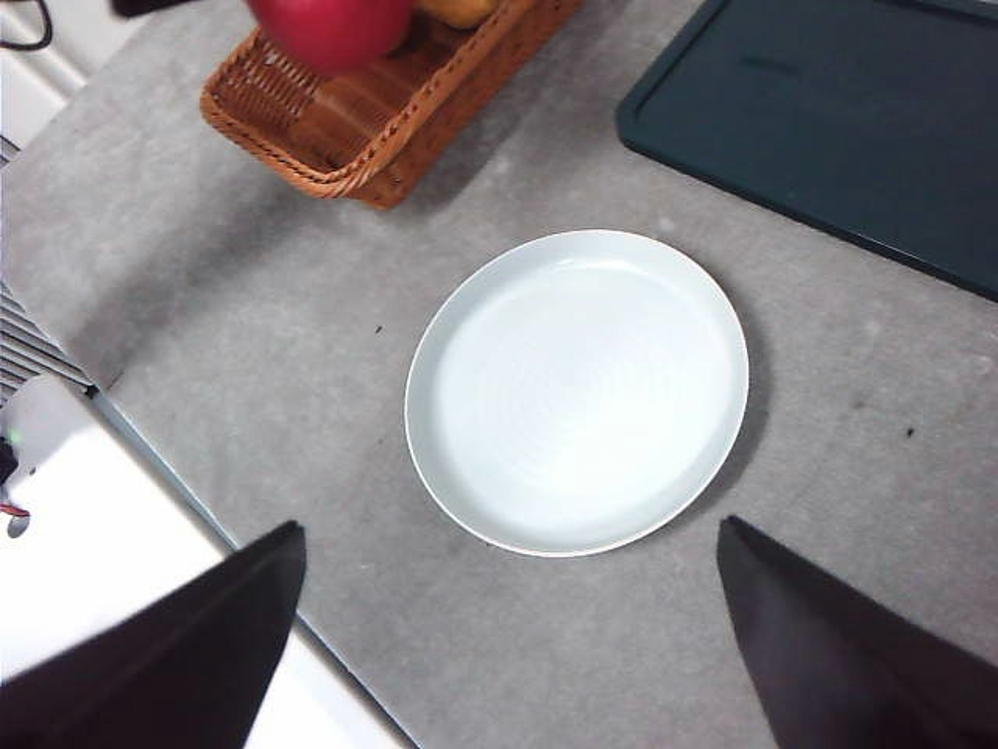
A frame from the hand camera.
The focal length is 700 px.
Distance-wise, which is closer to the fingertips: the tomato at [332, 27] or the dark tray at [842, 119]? It would be the tomato.
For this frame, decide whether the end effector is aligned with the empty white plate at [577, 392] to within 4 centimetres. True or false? False
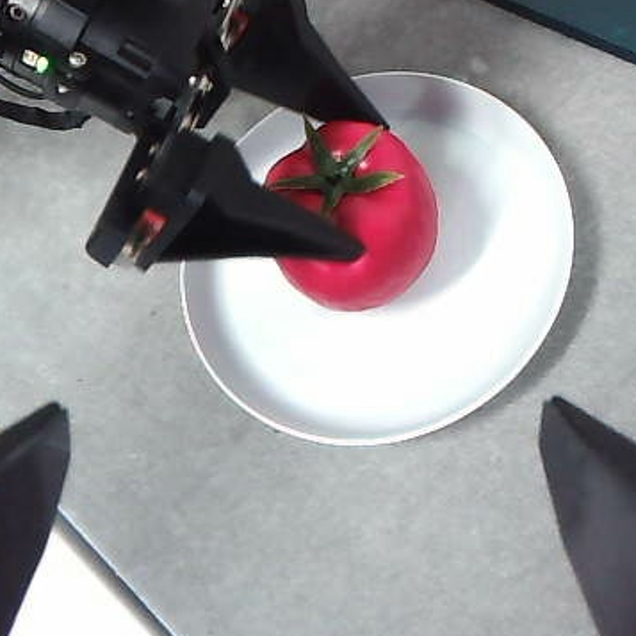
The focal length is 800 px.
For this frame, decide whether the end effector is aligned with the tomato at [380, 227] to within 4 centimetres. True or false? False
